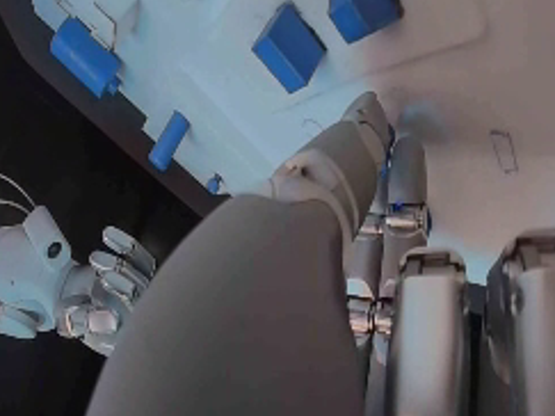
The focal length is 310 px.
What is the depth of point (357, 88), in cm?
12.4
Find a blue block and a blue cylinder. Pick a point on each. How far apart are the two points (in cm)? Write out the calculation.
Blue block: at (288, 46), depth ≈ 9.7 cm
Blue cylinder: at (167, 142), depth ≈ 21.3 cm
Offset across the image ≈ 9.7 cm
Depth offset = 21.3 - 9.7 = 11.6 cm
Total distance = sqrt(offset across the image^2 + depth offset^2) = sqrt(9.7^2 + 11.6^2) = 15.1 cm
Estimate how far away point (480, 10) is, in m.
0.070
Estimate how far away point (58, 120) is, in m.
0.523
